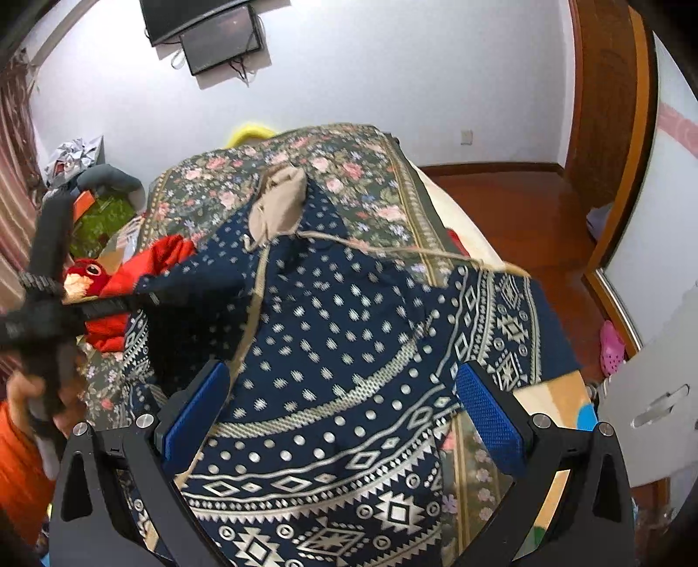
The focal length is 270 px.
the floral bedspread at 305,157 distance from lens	569 mm
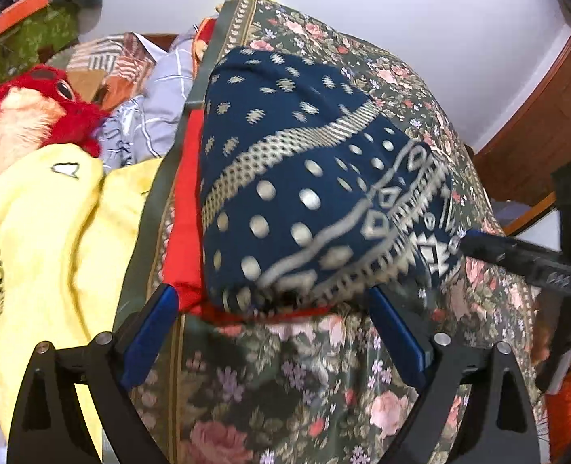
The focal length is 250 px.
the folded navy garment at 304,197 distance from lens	99 mm
